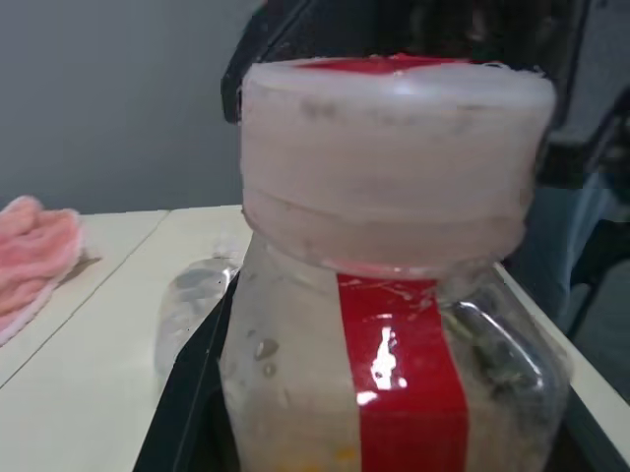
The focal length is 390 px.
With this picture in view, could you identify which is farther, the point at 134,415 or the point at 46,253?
the point at 46,253

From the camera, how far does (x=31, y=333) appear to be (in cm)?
31.3

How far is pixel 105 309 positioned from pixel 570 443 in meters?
0.361

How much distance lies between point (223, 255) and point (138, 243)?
0.404 feet

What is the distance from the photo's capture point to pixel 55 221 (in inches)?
20.12

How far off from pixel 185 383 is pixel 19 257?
424 millimetres

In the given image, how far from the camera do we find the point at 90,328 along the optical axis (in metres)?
0.315

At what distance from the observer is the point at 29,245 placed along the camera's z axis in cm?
40.3

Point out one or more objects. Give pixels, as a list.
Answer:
- clear glass (194, 306)

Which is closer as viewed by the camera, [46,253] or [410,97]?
[410,97]

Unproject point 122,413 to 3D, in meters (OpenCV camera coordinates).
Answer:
(-0.117, 0.106, 0.234)

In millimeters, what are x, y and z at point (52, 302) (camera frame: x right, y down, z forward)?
(-243, 58, 355)

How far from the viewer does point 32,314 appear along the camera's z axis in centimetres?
33.3

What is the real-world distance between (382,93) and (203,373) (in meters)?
0.052

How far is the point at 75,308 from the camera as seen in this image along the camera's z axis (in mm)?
343

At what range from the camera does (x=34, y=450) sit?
8.41 inches

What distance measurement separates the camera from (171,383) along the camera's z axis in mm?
63
